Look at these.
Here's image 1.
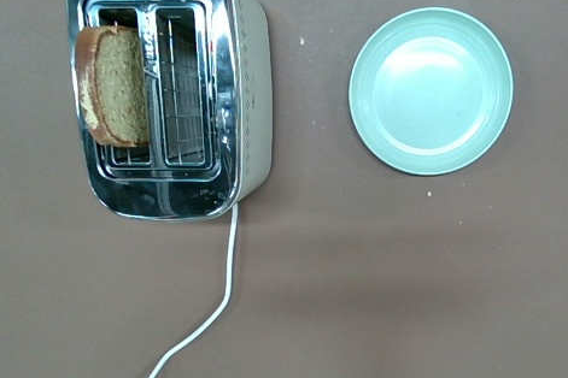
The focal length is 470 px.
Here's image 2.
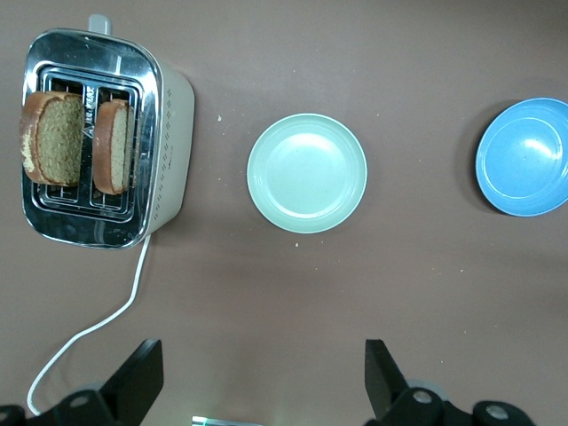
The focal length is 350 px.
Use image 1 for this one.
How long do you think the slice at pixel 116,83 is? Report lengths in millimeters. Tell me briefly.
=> around 102 mm
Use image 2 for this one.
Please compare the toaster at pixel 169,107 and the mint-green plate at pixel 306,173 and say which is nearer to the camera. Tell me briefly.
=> The toaster is closest.
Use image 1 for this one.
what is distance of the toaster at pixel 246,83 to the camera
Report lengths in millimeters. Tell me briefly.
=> Around 455 mm.
